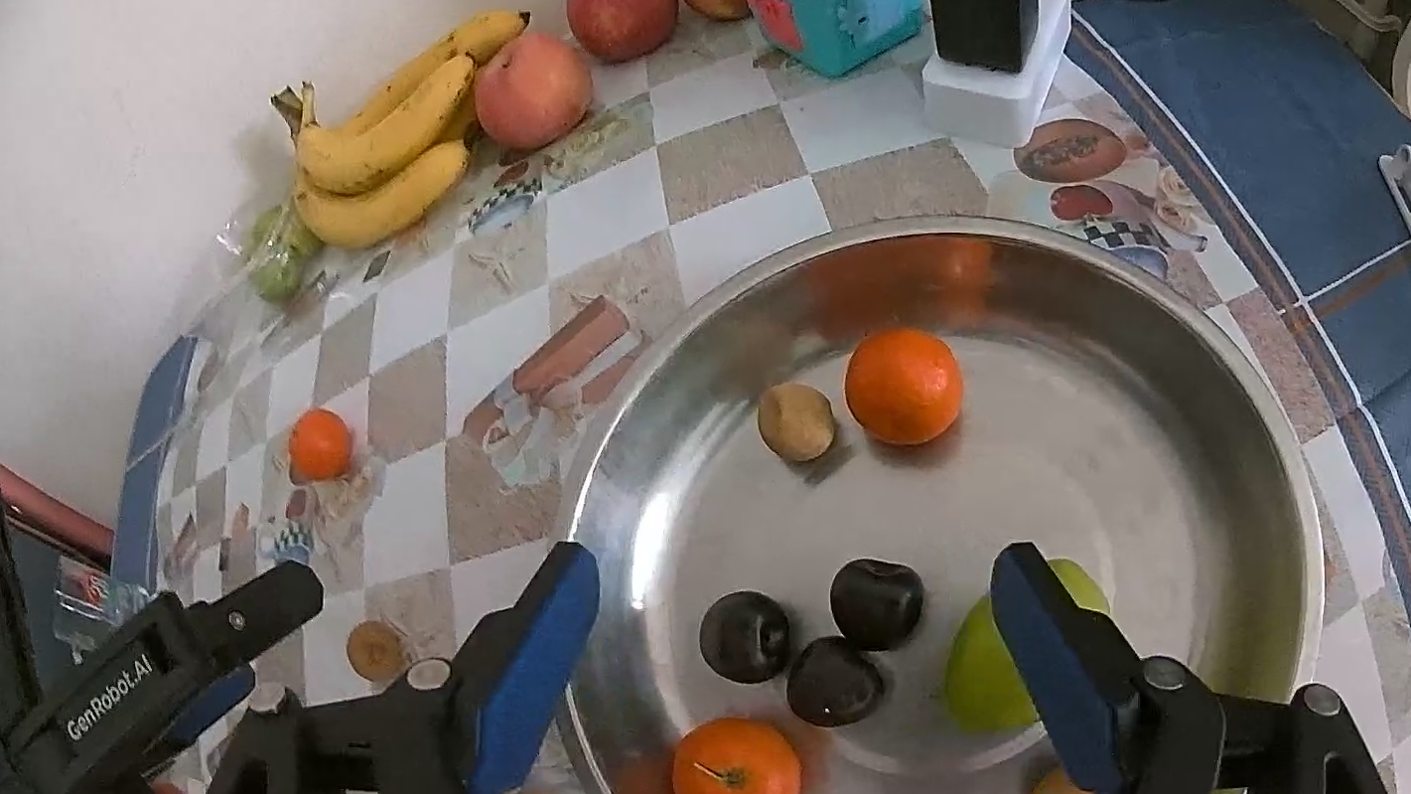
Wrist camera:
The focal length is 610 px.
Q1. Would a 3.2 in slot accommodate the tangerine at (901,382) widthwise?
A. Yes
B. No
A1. A

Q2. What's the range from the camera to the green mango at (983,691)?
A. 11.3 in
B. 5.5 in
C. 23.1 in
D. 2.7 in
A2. B

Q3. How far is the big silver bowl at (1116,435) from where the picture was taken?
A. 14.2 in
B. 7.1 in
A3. B

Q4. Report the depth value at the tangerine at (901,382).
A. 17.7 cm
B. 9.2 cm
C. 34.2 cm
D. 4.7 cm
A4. A

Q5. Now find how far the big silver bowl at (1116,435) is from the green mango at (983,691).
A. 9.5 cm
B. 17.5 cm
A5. A

